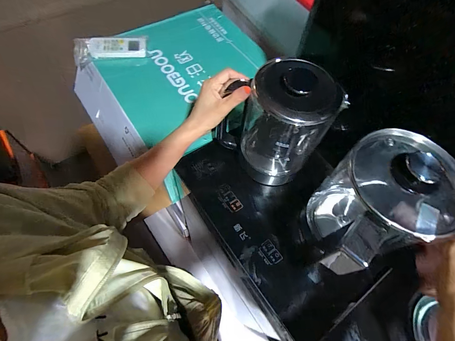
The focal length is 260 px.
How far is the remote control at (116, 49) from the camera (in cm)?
63.5
